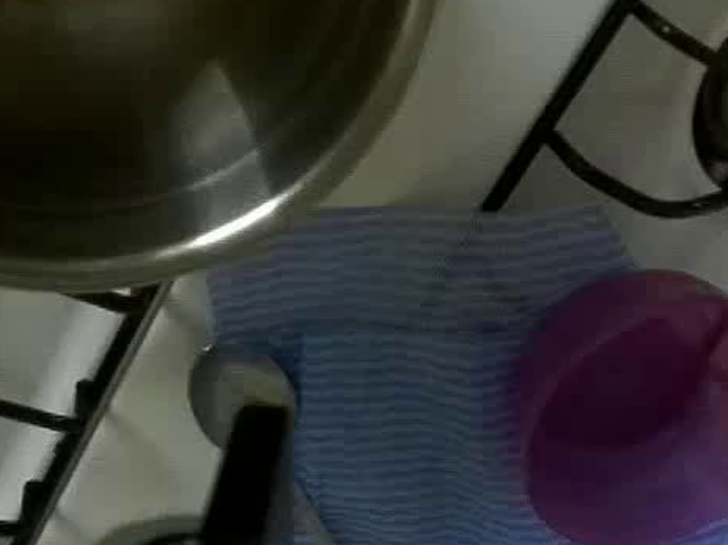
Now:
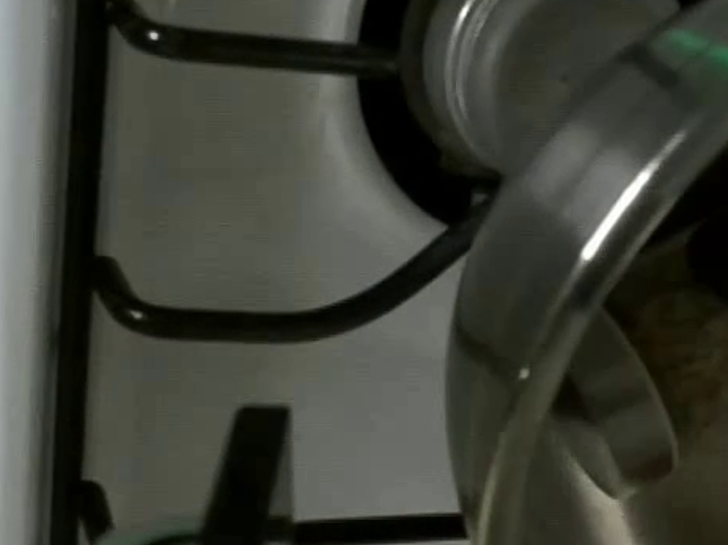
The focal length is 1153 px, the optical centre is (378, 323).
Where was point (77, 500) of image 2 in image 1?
out of view
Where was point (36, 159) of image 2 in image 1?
out of view
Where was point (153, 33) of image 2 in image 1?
out of view
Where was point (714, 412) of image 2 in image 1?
out of view
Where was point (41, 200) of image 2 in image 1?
out of view
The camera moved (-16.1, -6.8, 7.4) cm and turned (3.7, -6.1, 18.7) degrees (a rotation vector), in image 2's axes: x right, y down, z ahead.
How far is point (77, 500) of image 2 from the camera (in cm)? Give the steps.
Same point in image 1: out of view, so can't triangulate
Depth by eye ≈ 27.6 cm
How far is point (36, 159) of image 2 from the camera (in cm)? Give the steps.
Same point in image 1: out of view, so can't triangulate
Depth by eye ≈ 23.9 cm
